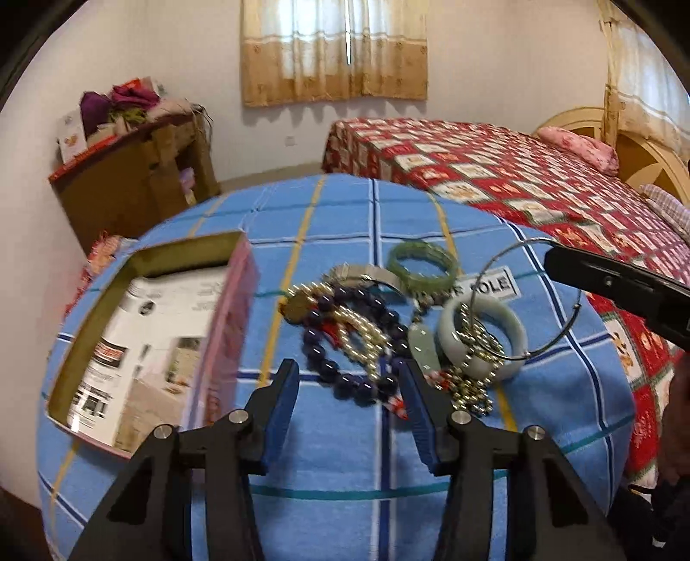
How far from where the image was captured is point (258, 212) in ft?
1.050

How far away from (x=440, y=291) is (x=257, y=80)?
81.42 inches

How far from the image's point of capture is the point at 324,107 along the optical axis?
5.559 ft

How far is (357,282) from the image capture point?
20.4 cm

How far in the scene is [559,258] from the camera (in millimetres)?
100

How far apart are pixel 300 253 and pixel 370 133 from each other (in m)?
0.737

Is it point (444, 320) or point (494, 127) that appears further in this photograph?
point (494, 127)

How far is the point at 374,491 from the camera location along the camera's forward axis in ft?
0.356

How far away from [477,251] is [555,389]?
150 mm

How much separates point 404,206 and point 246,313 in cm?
22.1

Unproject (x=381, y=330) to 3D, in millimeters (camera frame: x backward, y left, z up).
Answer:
(-184, -23, -23)

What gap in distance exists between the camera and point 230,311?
0.547ft

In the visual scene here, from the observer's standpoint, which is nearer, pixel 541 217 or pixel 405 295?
pixel 405 295

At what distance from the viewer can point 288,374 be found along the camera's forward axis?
0.340 feet

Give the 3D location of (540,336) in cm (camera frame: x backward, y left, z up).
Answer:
(-16.4, -14.7, -3.0)

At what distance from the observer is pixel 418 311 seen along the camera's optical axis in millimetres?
193

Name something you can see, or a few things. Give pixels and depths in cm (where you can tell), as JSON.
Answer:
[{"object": "pale jade bangle", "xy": [483, 337]}, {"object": "jade pendant", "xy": [421, 345], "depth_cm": 16.3}, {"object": "thin wire hoop", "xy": [528, 298]}, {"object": "pearl strand", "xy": [362, 332]}, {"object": "blue plaid cloth", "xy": [337, 466], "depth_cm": 12.1}]

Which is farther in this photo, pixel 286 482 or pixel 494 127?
pixel 494 127
